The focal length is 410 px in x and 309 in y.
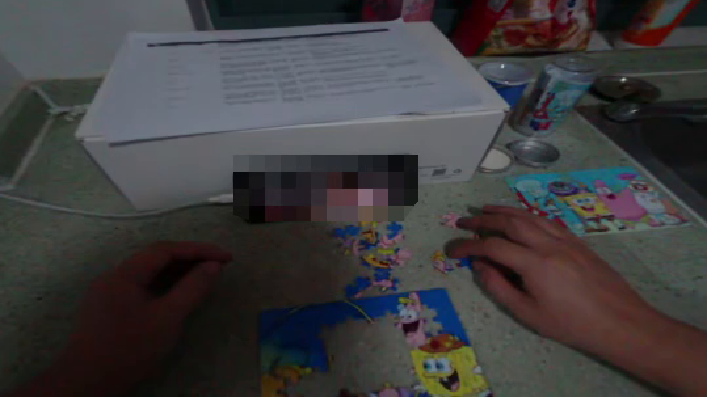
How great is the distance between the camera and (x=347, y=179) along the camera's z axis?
1.188 ft

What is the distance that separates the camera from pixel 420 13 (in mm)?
495

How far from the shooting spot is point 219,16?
1.745 ft

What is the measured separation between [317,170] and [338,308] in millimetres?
151

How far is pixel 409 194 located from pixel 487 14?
1.210ft

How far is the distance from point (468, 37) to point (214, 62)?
0.39 meters

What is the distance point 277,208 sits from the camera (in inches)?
14.14

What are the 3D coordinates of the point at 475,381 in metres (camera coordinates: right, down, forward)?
(0.084, 0.166, 0.296)

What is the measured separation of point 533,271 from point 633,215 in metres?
0.19

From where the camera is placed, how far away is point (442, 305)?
0.34 m

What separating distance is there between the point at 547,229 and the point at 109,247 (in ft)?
1.23

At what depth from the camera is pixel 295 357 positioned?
0.992ft

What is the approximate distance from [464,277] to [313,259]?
0.428 ft

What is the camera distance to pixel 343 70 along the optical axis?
373 mm

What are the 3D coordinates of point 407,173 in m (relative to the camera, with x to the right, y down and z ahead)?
(0.049, -0.031, 0.371)

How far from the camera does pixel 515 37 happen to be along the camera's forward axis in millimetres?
512

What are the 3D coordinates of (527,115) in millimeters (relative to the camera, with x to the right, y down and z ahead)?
(210, -134, 489)

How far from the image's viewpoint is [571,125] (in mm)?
507
